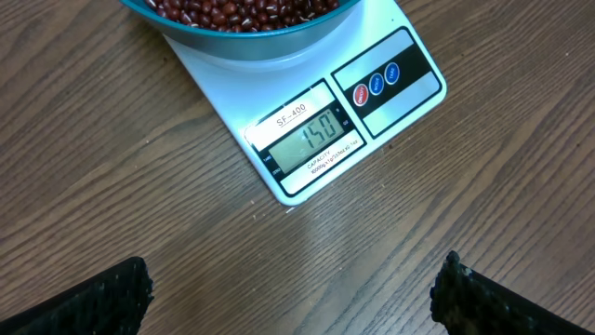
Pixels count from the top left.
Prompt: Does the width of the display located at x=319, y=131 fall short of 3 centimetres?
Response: Yes

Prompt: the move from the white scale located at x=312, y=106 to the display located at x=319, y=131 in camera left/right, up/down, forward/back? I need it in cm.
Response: Right: 0.5 centimetres, down: 1.7 centimetres, forward: 0.1 centimetres

